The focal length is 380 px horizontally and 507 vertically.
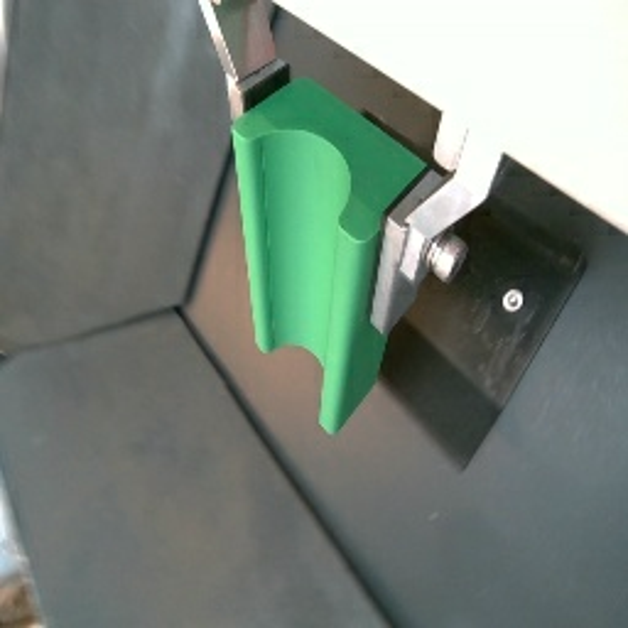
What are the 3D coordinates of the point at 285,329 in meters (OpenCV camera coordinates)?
(-0.010, 0.006, 0.183)

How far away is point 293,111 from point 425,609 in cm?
26.9

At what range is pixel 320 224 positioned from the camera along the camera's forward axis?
141mm

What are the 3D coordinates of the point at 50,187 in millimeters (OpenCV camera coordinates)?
(-256, -95, 378)

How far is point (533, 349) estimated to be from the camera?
22.2cm

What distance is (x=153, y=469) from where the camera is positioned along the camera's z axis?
35.1 cm

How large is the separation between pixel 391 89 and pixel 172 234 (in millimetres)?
240

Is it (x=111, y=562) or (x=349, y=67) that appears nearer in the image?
(x=349, y=67)

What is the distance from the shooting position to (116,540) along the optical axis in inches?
12.89

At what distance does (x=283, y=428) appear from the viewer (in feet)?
1.138

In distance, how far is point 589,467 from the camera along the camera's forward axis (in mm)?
212

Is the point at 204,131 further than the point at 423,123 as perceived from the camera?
Yes

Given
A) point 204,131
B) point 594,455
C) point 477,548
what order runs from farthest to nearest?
point 204,131
point 477,548
point 594,455

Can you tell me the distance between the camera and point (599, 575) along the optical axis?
0.693ft

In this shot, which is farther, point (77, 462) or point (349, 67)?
point (77, 462)

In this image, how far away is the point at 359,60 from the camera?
0.292 metres

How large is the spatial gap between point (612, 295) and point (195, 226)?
342mm

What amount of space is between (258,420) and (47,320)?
10.32 inches

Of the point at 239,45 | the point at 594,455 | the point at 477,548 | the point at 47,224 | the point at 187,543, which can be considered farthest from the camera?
the point at 47,224

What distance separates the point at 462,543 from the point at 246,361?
0.711 feet

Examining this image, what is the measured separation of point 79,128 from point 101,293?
0.128 metres

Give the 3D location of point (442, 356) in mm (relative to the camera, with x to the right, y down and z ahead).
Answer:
(89, 21, 251)

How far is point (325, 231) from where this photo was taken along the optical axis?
0.141 metres
